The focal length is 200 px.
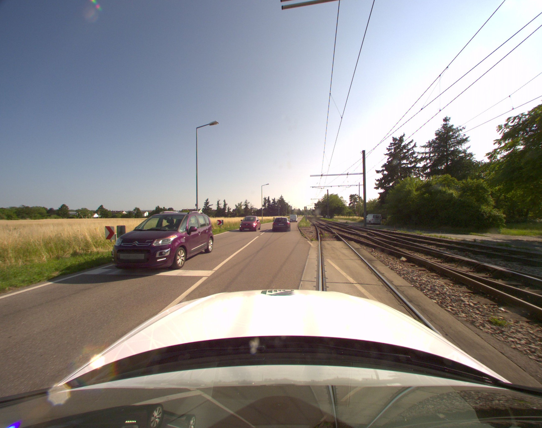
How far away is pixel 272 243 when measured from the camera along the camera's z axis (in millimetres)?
11354

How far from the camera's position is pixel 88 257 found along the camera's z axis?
6.42 meters

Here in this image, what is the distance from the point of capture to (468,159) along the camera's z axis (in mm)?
36373

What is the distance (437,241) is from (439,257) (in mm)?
6144

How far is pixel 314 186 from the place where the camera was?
29.8 m

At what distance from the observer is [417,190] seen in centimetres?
2577

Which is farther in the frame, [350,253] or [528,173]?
[528,173]

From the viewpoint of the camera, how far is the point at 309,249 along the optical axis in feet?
30.2

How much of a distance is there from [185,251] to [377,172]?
58.8 metres

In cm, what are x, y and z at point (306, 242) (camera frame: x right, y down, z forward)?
(182, 165, 1152)

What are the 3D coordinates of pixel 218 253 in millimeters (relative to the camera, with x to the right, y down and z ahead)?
(-2226, 1591, 8076)

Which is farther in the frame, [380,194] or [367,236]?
[380,194]

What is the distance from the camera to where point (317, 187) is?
97.3 feet

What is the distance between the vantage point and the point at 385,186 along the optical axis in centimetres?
4988

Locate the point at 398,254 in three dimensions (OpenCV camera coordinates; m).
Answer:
(5.09, 1.69, 8.36)

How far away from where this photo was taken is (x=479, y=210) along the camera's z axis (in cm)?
2005

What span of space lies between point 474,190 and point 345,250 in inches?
908

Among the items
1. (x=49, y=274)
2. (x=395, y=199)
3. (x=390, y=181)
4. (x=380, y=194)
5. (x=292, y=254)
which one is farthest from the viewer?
(x=380, y=194)

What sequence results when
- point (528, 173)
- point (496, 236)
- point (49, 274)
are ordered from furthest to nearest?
point (496, 236)
point (528, 173)
point (49, 274)

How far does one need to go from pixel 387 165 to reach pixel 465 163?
51.3 ft

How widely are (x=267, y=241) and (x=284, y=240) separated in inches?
48.2

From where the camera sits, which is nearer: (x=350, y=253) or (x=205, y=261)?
(x=205, y=261)

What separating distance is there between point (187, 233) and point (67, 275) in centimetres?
288
